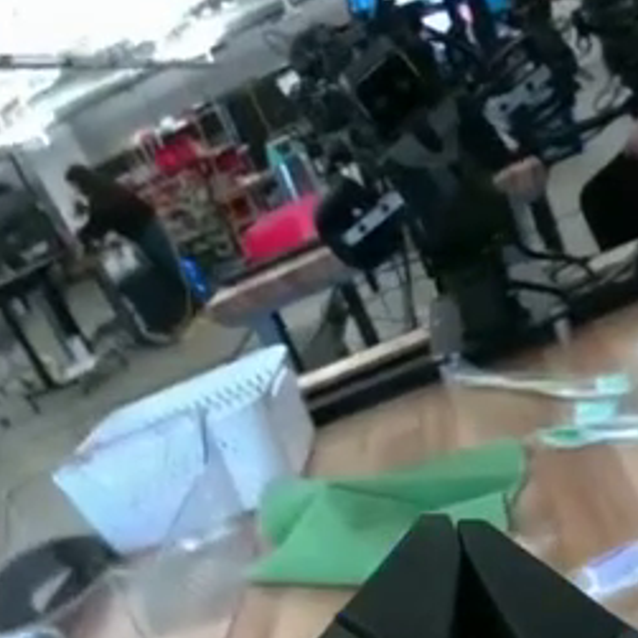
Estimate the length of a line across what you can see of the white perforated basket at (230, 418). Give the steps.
Actual span: about 20.8 cm
Opposite edges: (75, 503), (306, 409)
Span in pixels = sqrt((306 - 75)^2 + (503 - 409)^2) = 249 px
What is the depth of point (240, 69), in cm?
520.3
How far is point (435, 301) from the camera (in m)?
0.780
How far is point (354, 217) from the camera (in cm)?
56.5
